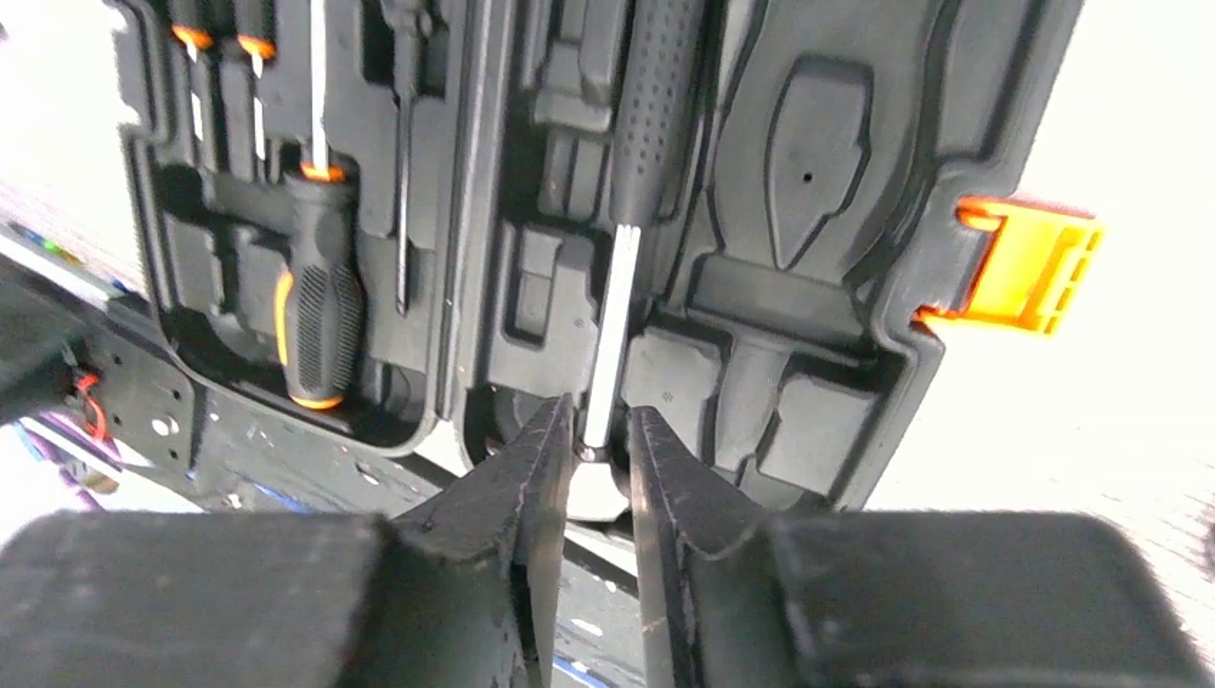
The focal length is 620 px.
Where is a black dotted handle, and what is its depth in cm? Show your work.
Location: (655, 96)
Edges: (620, 105), (685, 116)
Size in the image = √((685 − 620)² + (116 − 105)²) = 66 px
True size ≈ 2.0 cm
Distance from the camera = focal length × true size / size in the image = 620 × 2.0 / 66 = 18.8 cm
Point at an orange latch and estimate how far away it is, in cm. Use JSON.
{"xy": [1043, 242], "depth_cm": 17.6}
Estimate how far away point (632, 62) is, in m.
0.180
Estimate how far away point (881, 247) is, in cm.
17.9
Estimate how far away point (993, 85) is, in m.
0.150
